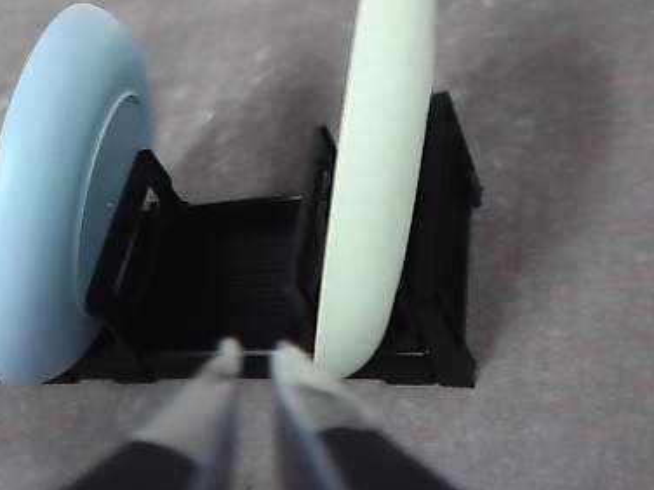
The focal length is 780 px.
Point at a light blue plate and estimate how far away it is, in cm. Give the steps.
Pixel: (75, 131)
Edge pixels: (10, 381), (107, 15)
Apparent span = sqrt((107 - 10)^2 + (381 - 15)^2) = 379 px
True span ≈ 18.2 cm
Distance = focal length * true span / apparent span = 780 * 18.2 / 379 = 37.5 cm
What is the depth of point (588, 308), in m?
0.371
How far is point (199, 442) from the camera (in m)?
0.097
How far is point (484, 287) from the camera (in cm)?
40.1
